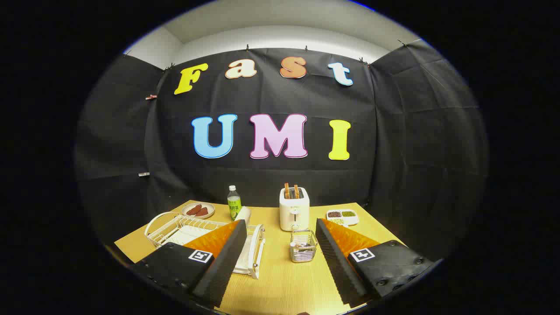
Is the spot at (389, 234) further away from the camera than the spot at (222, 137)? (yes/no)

no

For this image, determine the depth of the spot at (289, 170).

856 mm

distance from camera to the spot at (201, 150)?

790 mm

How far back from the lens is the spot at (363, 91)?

834 mm

